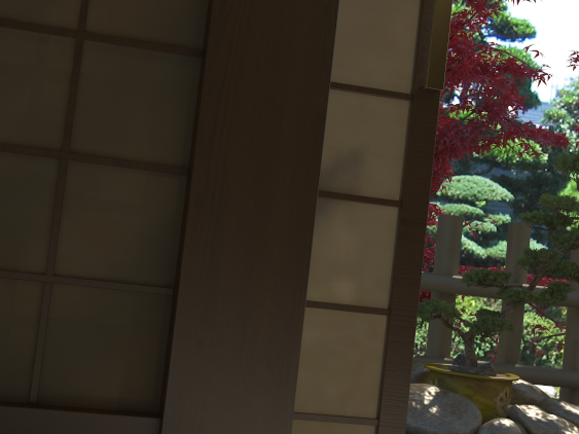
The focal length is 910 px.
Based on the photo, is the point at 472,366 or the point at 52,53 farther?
the point at 472,366

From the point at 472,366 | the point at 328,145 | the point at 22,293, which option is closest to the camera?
the point at 22,293

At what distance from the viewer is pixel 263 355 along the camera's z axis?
1827 mm

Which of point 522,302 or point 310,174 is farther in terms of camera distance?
point 522,302

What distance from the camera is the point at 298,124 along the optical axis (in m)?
1.85

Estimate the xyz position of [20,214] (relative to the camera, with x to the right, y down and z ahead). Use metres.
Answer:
(-0.54, -0.01, 1.82)

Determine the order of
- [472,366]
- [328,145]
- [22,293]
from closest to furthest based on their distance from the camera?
[22,293] → [328,145] → [472,366]

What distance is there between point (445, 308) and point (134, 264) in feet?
8.54

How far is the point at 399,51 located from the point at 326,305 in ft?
2.01

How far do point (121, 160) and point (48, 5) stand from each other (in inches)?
13.7

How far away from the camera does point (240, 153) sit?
5.99 feet

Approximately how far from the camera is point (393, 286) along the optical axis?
6.86 ft

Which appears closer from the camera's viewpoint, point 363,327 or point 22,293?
point 22,293

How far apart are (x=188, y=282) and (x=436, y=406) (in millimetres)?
2347

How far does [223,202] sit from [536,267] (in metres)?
2.72

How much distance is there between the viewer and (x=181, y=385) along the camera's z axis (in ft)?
5.87

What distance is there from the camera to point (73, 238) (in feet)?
6.05

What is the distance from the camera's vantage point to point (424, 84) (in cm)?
212

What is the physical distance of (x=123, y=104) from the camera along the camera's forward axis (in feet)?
6.14

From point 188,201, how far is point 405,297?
0.59 m

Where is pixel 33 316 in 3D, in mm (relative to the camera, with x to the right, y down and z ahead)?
(-512, 198, 1823)

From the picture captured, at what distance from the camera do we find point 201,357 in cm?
180

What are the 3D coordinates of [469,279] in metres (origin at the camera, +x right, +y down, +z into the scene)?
(0.84, 0.29, 4.30)
